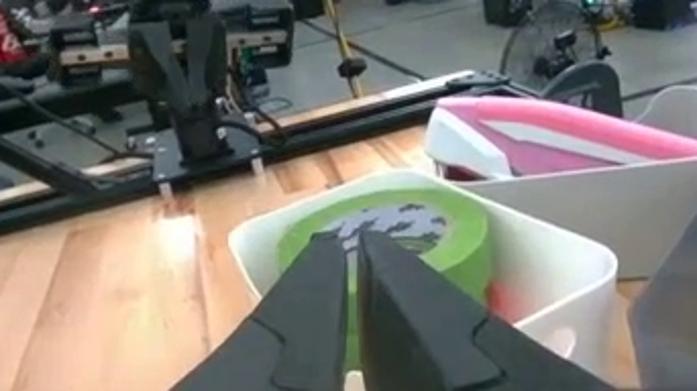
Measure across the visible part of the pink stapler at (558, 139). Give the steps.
True span ≈ 16.2 cm
Edge pixels: (426, 139), (695, 139)
Span in pixels = 695 - 426 = 269 px
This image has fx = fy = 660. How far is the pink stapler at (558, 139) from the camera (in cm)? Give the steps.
Distance from the camera = focal length × true span / span in pixels = 660 × 16.2 / 269 = 39.7 cm
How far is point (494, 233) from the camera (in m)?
0.369
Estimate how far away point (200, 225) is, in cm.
64.9
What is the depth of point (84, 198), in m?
0.749
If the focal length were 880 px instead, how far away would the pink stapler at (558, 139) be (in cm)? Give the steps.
Distance from the camera = focal length × true span / span in pixels = 880 × 16.2 / 269 = 53.0 cm
